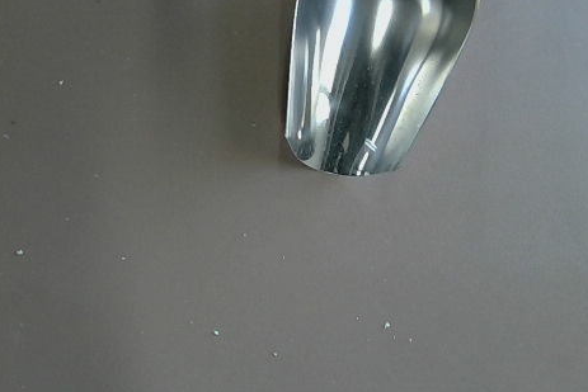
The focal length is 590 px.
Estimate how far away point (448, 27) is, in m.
0.344
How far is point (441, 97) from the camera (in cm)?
36.2
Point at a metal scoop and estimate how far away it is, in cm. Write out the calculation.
Position in the image: (377, 42)
Edge pixels: (297, 0), (469, 29)
Apparent size = sqrt((469 - 297)^2 + (29 - 0)^2) = 174 px
Physical size ≈ 10.6 cm
Distance from the camera = focal length * physical size / apparent size = 590 * 10.6 / 174 = 35.9 cm
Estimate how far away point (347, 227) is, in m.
0.354
